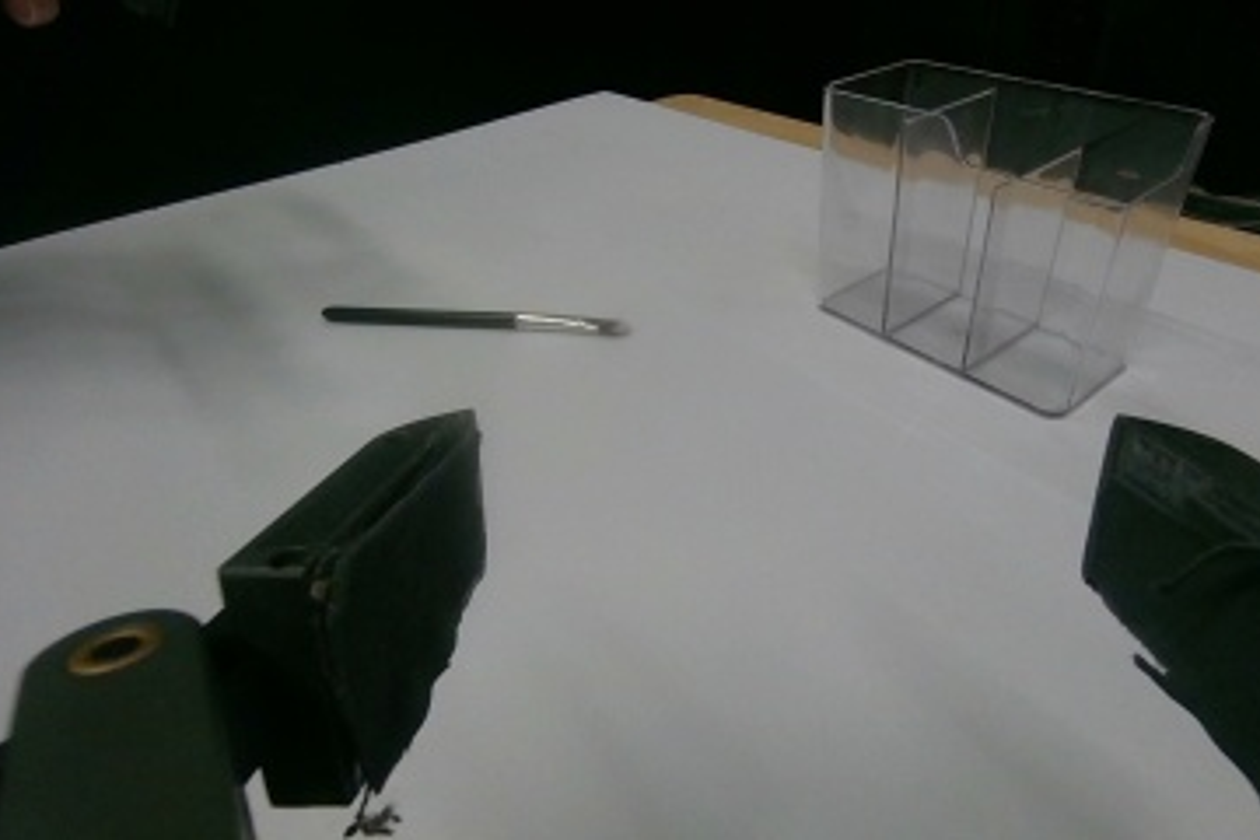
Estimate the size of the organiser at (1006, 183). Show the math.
Physical size ≈ 13.2 cm
Opposite edges: (822, 207), (1156, 268)
Apparent size = √((1156 - 822)² + (268 - 207)²) = 340 px
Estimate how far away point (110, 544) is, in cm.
25.9
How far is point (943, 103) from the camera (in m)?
0.32
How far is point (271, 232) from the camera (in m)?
0.47
